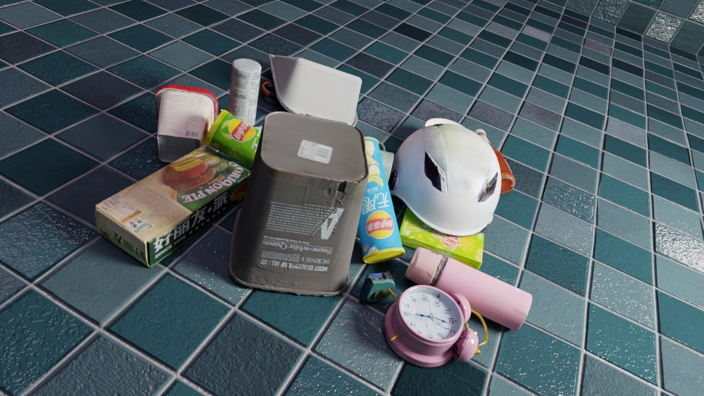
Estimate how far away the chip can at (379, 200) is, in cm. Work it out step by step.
Opposite edges: (364, 136), (390, 260)
Physical span across the line of sight ≈ 21.9 cm
Span in pixels = √((390 − 364)² + (260 − 136)²) = 127 px
Focal length ≈ 500 px
Depth = focal length × physical span / span in pixels = 500 × 21.9 / 127 = 86.2 cm
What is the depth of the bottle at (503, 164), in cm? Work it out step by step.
Opposite edges: (481, 129), (507, 192)
Physical span across the line of sight ≈ 15.9 cm
Span in pixels = √((507 − 481)² + (192 − 129)²) = 68 px
Depth = focal length × physical span / span in pixels = 500 × 15.9 / 68 = 116.9 cm
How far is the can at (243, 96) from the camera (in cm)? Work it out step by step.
Opposite edges: (247, 58), (240, 120)
Physical span across the line of sight ≈ 12.9 cm
Span in pixels = √((247 − 240)² + (120 − 58)²) = 62 px
Depth = focal length × physical span / span in pixels = 500 × 12.9 / 62 = 104.0 cm
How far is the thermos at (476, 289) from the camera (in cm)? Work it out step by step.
Opposite edges: (410, 262), (528, 314)
Physical span across the line of sight ≈ 21.5 cm
Span in pixels = √((528 − 410)² + (314 − 262)²) = 129 px
Depth = focal length × physical span / span in pixels = 500 × 21.5 / 129 = 83.3 cm
